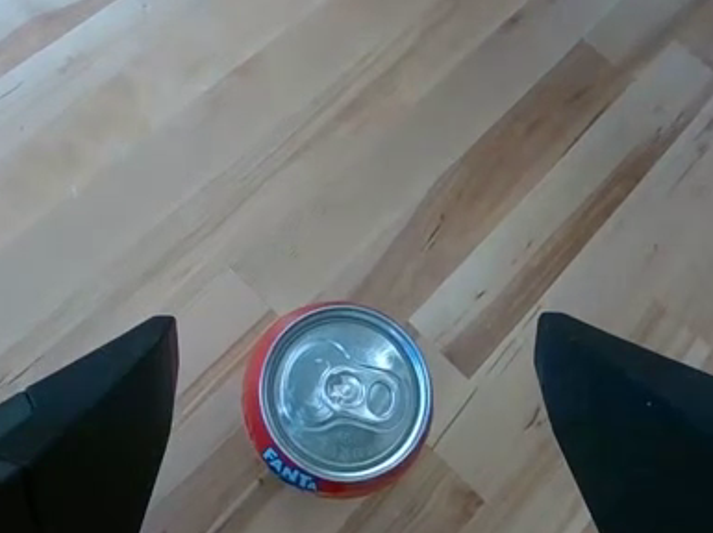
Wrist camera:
The distance separating the red cola can located at column 339, row 378 from the fingertips is 8 cm.
